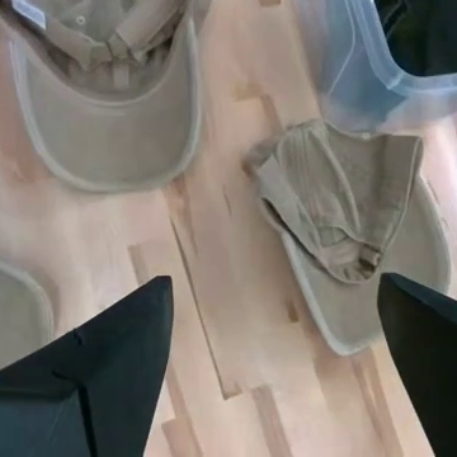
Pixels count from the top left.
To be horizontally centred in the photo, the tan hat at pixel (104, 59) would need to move right.
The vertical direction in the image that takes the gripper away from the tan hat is down.
